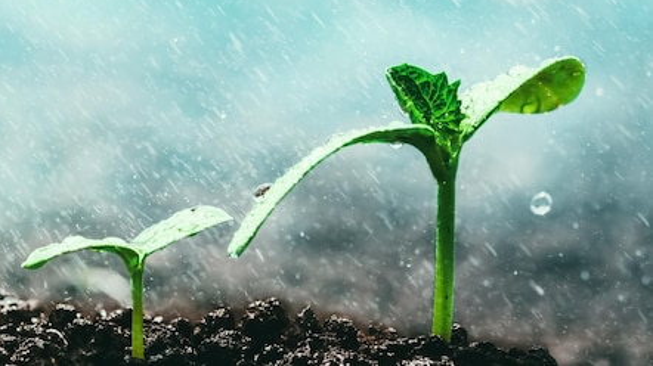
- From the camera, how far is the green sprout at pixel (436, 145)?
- 14.3 in
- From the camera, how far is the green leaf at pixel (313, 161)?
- 13.2 in
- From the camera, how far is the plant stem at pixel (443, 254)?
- 14.4 in
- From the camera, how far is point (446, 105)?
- 14.4 in
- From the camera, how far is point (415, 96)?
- 14.5 in
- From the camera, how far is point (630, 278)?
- 16.1 in
